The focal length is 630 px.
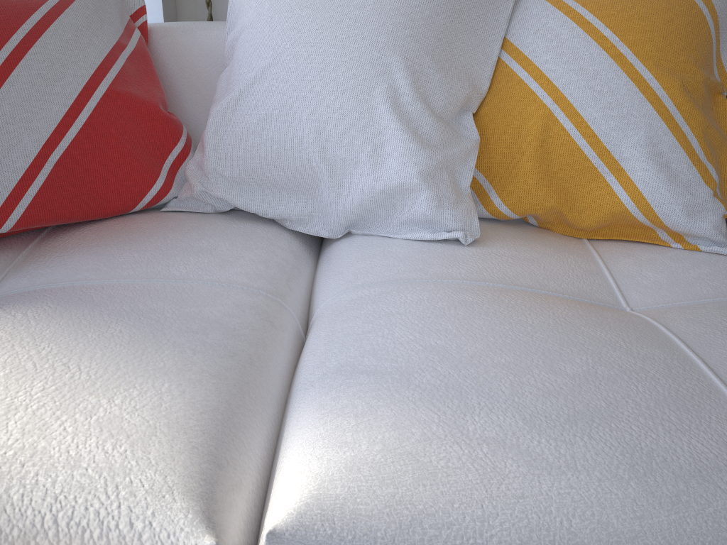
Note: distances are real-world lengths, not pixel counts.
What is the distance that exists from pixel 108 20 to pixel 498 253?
0.74 m

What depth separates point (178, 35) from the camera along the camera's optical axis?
1.19m

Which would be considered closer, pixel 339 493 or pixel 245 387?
pixel 339 493

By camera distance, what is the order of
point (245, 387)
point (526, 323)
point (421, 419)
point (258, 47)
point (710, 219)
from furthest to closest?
point (258, 47), point (710, 219), point (526, 323), point (245, 387), point (421, 419)

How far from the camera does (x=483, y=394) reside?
0.55 metres

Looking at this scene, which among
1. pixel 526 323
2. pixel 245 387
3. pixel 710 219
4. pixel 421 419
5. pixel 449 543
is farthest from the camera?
pixel 710 219

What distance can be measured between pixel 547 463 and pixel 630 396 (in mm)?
129

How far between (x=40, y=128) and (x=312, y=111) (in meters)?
0.39

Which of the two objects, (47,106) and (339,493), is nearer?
(339,493)

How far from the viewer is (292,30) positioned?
97 cm

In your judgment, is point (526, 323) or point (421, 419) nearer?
point (421, 419)

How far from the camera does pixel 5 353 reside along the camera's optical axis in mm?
595

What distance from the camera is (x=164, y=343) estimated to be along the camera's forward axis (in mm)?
634

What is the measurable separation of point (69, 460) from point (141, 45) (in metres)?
0.83

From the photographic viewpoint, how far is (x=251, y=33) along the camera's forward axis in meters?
1.02

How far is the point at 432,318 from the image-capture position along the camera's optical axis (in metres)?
0.68

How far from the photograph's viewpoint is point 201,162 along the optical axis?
101cm

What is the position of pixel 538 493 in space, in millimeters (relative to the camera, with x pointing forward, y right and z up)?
(463, 129, -163)

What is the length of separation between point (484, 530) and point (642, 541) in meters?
0.11

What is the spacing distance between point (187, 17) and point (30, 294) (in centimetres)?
617

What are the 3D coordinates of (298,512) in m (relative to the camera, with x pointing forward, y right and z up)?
(0.45, -0.05, -0.17)

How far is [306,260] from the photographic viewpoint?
0.98m

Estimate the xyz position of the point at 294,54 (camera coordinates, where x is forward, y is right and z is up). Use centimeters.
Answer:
(96, -10, 33)
